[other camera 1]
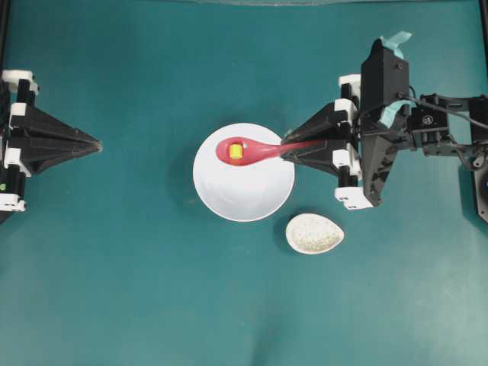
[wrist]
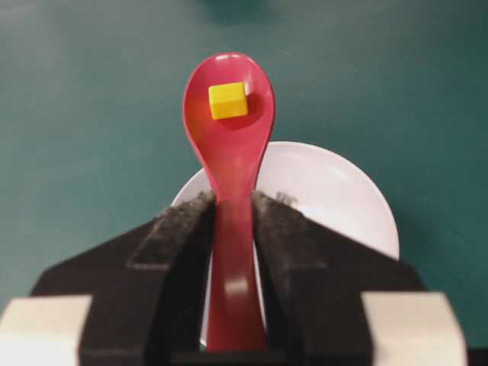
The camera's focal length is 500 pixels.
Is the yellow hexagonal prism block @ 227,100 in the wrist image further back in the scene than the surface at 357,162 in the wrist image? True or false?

False.

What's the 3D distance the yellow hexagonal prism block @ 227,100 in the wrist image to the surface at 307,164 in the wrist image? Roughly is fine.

175 mm.

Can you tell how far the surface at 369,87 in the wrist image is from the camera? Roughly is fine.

449 mm.

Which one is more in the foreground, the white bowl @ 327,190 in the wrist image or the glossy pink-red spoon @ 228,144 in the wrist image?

The glossy pink-red spoon.

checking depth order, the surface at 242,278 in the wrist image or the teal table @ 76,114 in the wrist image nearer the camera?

The surface at 242,278 in the wrist image.

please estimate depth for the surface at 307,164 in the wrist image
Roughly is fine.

345 mm.

